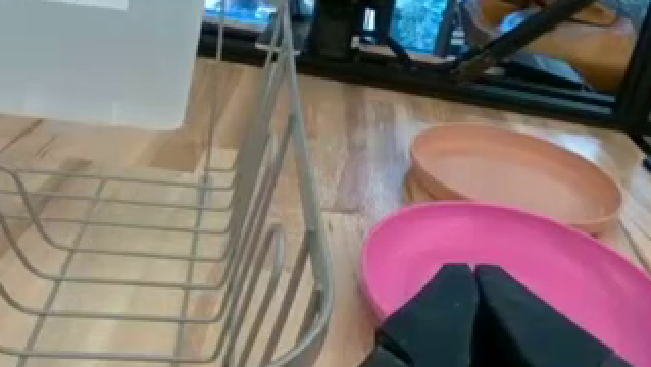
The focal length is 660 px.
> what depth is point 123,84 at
412 millimeters
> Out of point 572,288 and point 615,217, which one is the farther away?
Point 615,217
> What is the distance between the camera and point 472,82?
772 millimeters
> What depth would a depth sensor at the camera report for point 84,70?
410 millimeters
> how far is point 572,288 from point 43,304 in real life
305 millimeters
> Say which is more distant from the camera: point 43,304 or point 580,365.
Point 43,304
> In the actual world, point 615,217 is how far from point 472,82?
315 millimeters
